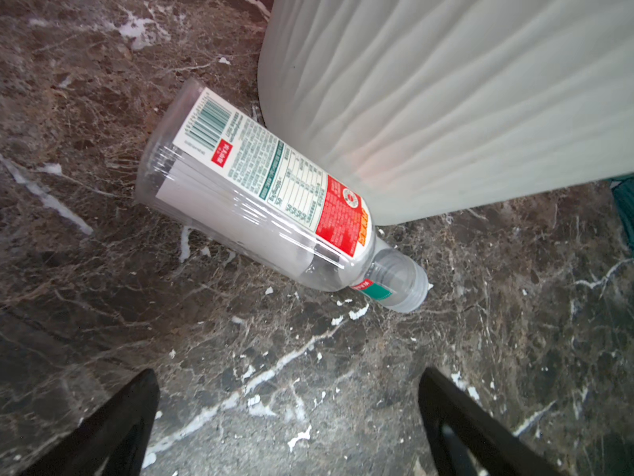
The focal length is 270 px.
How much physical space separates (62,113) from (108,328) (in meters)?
0.127

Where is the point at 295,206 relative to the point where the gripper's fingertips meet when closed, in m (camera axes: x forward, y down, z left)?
(0.044, -0.064, 0.000)

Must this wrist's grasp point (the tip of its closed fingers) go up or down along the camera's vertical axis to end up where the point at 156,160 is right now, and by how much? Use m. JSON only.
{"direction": "up", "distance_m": 0.079}

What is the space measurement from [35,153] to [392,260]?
23.4cm

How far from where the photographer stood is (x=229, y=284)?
18.0cm

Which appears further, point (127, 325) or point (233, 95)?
point (233, 95)

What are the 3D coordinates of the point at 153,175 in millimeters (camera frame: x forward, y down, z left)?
(114, -27, 75)

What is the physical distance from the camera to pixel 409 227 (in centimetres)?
27.2

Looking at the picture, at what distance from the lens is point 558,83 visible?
0.296 feet

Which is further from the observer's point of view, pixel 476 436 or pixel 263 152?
pixel 263 152

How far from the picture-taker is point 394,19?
0.100 meters

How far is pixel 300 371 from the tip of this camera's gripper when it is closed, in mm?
108

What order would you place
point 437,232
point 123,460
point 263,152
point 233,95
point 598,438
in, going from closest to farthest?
1. point 123,460
2. point 263,152
3. point 233,95
4. point 437,232
5. point 598,438

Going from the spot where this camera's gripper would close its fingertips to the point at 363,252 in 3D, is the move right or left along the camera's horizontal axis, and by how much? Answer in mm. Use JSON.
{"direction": "right", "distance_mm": 39}

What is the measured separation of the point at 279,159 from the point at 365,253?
73 millimetres

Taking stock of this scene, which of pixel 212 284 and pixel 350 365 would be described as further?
pixel 350 365

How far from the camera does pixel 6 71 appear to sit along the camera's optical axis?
136mm

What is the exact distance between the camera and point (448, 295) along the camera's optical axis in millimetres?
281

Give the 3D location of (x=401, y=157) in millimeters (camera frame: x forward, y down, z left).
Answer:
(143, -39, -43)

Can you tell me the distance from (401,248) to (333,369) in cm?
12.0

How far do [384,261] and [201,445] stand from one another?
6.21 inches

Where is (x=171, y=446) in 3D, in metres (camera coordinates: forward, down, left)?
(0.149, 0.113, 0.085)

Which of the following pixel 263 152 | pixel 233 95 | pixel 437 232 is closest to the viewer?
pixel 263 152

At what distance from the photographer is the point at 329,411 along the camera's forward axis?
0.657 feet

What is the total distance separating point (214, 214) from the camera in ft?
0.434

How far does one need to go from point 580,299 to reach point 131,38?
56.3 centimetres

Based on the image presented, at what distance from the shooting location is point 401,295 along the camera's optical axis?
203mm
